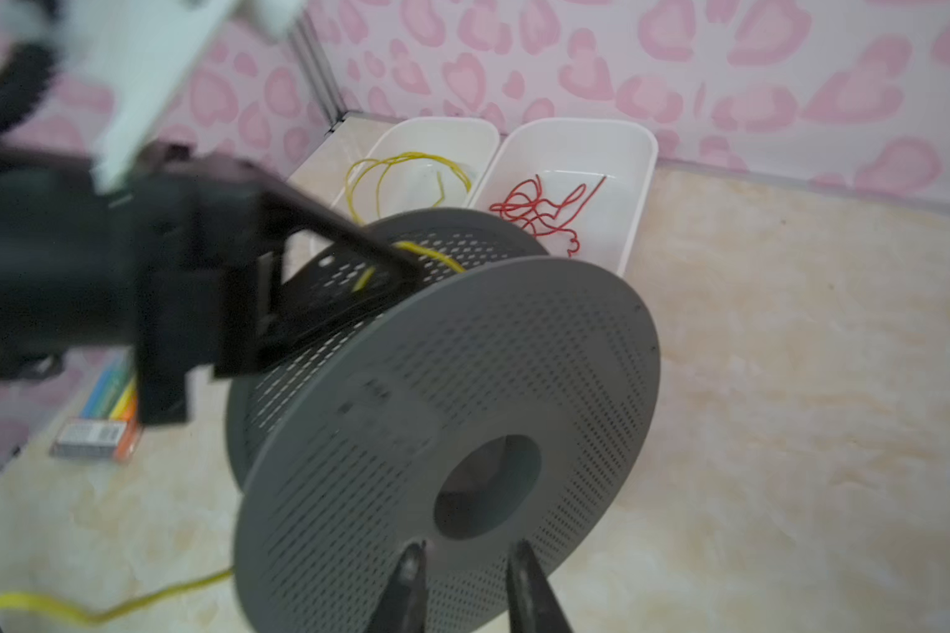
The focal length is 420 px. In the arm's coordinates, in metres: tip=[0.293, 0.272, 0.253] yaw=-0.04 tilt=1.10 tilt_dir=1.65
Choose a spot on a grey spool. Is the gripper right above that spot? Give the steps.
Grey spool: at (516, 367)
Going straight down, the gripper lands at: (539, 622)
Gap right in the picture ≈ 0.014 m (measured parallel to the ground, though from here the point appears left of the landing spot)
Gap up in the picture ≈ 0.066 m
Picture right, in the arm's axes = (cos(yaw), sin(yaw)) = (cos(-0.04), sin(-0.04)) = (0.999, -0.040)
Picture up, in the arm's axes = (-sin(yaw), cos(yaw)) = (0.040, 0.999)
Move = gap right · picture right + gap up · picture up = 0.014 · (0.999, -0.040) + 0.066 · (0.040, 0.999) = (0.017, 0.065) m
Goal = tip + move = (0.293, 0.272) + (0.017, 0.065) = (0.310, 0.337) m
Distance to move = √(0.017² + 0.065²) = 0.067 m
Lined up (within 0.02 m)? 0.067 ≥ 0.02, so no
